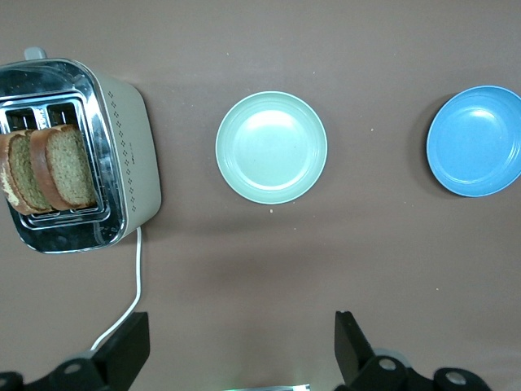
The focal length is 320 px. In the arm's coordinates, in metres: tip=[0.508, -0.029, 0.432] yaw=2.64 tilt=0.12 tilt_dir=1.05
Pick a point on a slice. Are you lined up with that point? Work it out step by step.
Slice: at (59, 155)
Where the gripper would land: (257, 184)
Offset right in the image ≈ -0.235 m
Offset up in the image ≈ 0.072 m
Image right, in the arm's axes = (cos(yaw), sin(yaw)) = (cos(2.64), sin(2.64)) = (-0.877, 0.481)
Image up, in the arm's axes = (-sin(yaw), cos(yaw)) = (-0.481, -0.877)
Move = offset right × image right + offset up × image up = -0.235 × (-0.877, 0.481) + 0.072 × (-0.481, -0.877) = (0.171, -0.176) m
Goal = tip + move = (0.508, -0.029) + (0.171, -0.176) = (0.679, -0.205) m
Length of the move = √(0.171² + (-0.176)²) = 0.245 m
Lined up (within 0.02 m)? 0.245 ≥ 0.02, so no
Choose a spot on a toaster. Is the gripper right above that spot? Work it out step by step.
Toaster: at (45, 93)
Where the gripper would land: (257, 184)
Offset right in the image ≈ -0.255 m
Offset up in the image ≈ 0.147 m
Image right, in the arm's axes = (cos(yaw), sin(yaw)) = (cos(2.64), sin(2.64)) = (-0.877, 0.481)
Image up, in the arm's axes = (-sin(yaw), cos(yaw)) = (-0.481, -0.877)
Move = offset right × image right + offset up × image up = -0.255 × (-0.877, 0.481) + 0.147 × (-0.481, -0.877) = (0.153, -0.252) m
Goal = tip + move = (0.508, -0.029) + (0.153, -0.252) = (0.661, -0.281) m
Length of the move = √(0.153² + (-0.252)²) = 0.295 m
Lined up (within 0.02 m)? 0.295 ≥ 0.02, so no
